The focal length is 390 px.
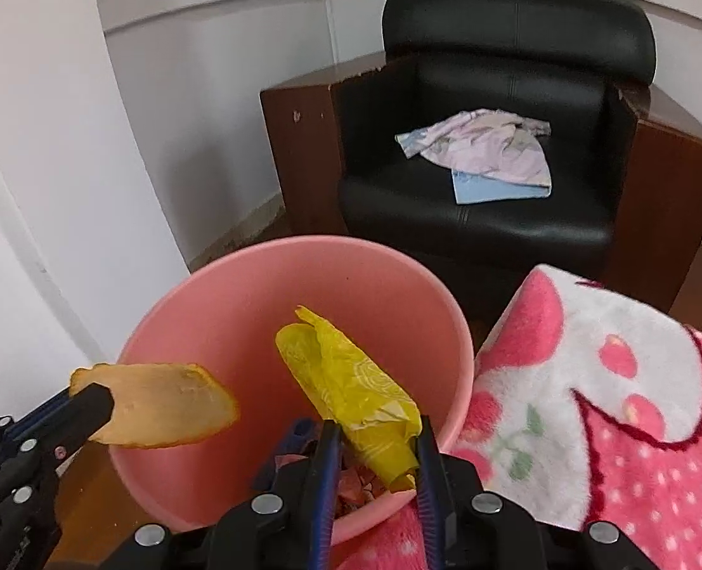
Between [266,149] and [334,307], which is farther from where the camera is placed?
[266,149]

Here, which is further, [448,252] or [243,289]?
[448,252]

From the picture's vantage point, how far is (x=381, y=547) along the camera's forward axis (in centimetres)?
14.7

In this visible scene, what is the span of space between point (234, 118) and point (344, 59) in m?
0.56

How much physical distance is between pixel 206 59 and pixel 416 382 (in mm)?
1144

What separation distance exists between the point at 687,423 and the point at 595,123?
3.128 ft

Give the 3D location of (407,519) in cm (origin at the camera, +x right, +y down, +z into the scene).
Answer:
(2.5, 10.7, 15.5)

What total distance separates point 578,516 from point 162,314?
0.29 metres

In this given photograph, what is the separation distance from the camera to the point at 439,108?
3.354 ft

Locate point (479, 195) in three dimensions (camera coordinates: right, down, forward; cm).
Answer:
(23.1, -16.8, 67.7)

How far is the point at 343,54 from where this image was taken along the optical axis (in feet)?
4.51

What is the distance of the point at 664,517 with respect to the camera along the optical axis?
127mm

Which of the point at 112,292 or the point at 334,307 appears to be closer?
the point at 334,307

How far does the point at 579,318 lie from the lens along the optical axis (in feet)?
0.77

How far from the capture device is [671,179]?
1.507 feet

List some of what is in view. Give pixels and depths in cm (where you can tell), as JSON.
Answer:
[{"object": "crumpled yellow wrapper", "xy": [354, 388], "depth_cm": 11.9}, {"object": "pink polka-dot blanket", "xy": [690, 513]}]

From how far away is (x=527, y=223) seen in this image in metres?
0.62

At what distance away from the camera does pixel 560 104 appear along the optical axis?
33.87 inches
